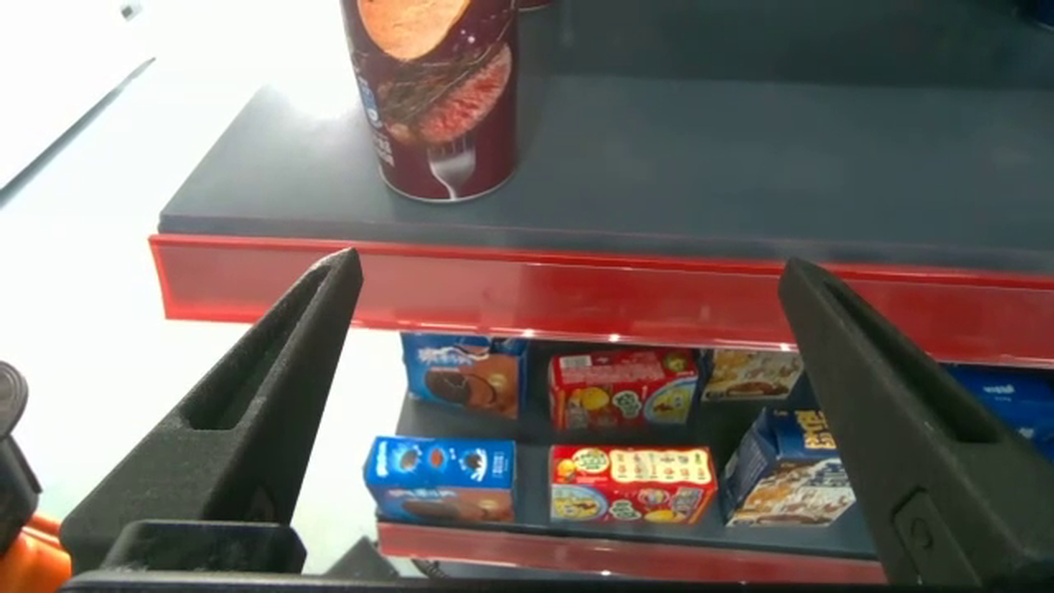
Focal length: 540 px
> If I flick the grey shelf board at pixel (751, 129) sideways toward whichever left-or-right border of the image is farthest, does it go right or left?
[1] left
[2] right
1
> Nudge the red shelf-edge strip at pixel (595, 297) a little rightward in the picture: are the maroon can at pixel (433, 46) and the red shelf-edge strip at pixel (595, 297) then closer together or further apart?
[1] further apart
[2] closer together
1
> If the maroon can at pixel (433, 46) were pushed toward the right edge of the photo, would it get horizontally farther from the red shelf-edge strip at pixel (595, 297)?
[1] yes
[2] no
2
